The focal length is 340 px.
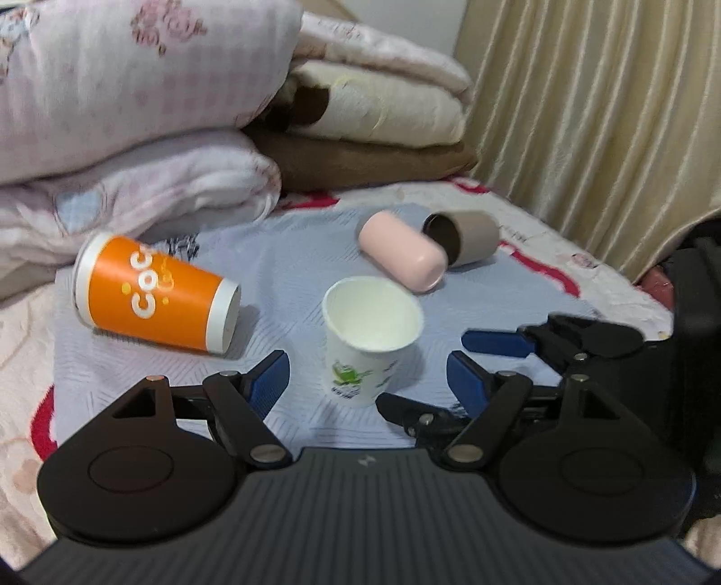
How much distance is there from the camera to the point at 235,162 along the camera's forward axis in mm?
377

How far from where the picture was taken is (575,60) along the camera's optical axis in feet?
2.67

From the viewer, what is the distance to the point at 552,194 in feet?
3.31

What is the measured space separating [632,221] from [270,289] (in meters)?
1.01

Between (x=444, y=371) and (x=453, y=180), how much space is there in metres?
0.71

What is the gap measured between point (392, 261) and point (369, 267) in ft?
0.13

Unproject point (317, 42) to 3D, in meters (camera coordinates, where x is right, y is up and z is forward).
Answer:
(-0.079, 0.407, 0.474)

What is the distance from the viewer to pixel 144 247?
0.23 meters

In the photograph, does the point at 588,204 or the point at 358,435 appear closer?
the point at 358,435

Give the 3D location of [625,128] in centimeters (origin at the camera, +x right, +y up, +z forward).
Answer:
(82.9, 47.2, 73.8)

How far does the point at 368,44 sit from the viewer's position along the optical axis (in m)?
0.54

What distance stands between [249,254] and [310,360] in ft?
0.55

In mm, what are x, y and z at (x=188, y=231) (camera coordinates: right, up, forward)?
(-217, 57, 374)

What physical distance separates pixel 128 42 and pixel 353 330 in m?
0.35

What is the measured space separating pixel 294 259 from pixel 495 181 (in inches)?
44.60

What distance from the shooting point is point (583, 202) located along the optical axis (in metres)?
0.91

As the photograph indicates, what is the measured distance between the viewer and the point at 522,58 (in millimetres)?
987

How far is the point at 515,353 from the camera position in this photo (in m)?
0.20

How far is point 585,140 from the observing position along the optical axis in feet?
2.83

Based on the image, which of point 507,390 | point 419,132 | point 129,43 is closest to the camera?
point 507,390

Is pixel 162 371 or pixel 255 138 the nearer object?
pixel 162 371

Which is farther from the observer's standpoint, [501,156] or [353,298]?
[501,156]

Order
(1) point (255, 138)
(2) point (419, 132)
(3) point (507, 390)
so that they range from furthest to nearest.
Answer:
(2) point (419, 132)
(1) point (255, 138)
(3) point (507, 390)
